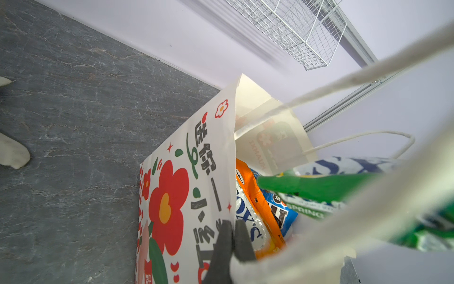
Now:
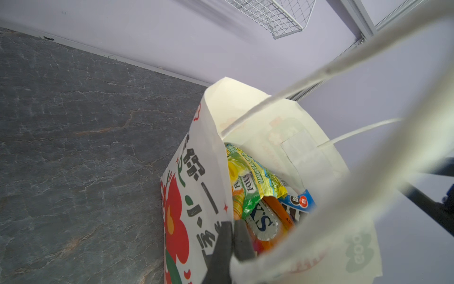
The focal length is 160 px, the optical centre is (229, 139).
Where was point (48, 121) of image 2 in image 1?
[159, 106]
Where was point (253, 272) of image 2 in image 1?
on the gripper
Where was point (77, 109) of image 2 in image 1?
[172, 102]
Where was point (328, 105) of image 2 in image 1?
[347, 131]
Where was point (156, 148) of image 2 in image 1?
hidden
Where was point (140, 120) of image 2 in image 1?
hidden
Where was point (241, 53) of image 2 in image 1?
[276, 81]
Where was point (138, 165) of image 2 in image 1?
hidden
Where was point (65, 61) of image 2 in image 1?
[167, 73]
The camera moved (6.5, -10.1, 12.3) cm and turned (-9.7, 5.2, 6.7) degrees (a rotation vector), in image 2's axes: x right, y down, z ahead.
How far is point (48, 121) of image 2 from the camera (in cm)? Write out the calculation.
In image 1: (159, 106)
Lens distortion: small
Without the rotation = (159, 106) rotated by (9.7, -5.2, -6.7) degrees = (132, 84)
Disparity in x = 132 - 48 = 84 px
Pixels from centre = 132 - 229 = -97 px
Depth = (focal length * move right - pixels from centre * move ahead) / disparity = (160 * 6.5 - (-97) * 12.3) / 84 = (1040 - (-1193.1)) / 84 = 2233.1 / 84 = 26.6 cm
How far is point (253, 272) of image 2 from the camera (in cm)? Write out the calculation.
In image 1: it moves with the camera, so can't triangulate
Depth: about 5.8 cm
